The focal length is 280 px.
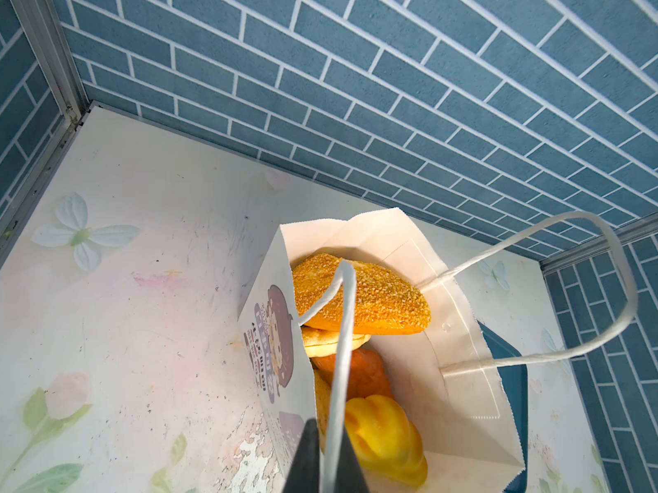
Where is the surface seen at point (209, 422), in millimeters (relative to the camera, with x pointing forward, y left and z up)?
(345, 158, -217)

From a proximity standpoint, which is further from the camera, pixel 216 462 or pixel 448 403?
pixel 216 462

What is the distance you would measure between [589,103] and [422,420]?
538 millimetres

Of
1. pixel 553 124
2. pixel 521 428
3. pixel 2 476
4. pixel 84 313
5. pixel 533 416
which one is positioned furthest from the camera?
pixel 533 416

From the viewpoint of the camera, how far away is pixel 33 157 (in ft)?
1.401

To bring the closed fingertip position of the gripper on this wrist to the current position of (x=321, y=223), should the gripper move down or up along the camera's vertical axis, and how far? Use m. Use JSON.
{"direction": "up", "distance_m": 0.073}

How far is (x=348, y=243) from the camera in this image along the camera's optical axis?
24.4 centimetres

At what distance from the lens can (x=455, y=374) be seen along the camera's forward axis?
0.714 feet

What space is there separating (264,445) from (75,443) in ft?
0.704

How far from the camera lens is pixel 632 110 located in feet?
1.577

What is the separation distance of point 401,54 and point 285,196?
0.284m

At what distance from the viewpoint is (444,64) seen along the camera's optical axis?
0.428m

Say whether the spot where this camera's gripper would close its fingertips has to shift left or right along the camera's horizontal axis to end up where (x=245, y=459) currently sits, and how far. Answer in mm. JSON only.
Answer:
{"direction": "left", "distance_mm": 107}

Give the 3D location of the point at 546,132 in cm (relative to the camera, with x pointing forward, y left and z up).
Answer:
(51.9, -38.5, 18.6)

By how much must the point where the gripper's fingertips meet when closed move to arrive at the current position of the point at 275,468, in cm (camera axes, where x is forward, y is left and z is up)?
(26.2, 6.9, -22.3)

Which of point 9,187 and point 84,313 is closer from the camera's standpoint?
point 84,313

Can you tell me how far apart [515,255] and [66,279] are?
994 mm

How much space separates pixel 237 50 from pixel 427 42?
0.269 metres

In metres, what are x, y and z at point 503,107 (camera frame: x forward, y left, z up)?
(0.479, -0.284, 0.211)

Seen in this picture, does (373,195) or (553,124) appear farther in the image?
(373,195)

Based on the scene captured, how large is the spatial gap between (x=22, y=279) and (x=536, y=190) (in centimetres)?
91.0

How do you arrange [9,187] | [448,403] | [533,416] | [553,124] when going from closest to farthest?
[448,403], [9,187], [553,124], [533,416]

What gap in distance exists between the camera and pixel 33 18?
1.219 ft

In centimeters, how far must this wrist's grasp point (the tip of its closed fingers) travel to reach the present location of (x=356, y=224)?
16.0

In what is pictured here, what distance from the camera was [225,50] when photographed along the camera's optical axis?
1.390 ft

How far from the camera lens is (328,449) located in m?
0.074

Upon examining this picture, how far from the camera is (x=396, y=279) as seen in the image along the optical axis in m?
0.236
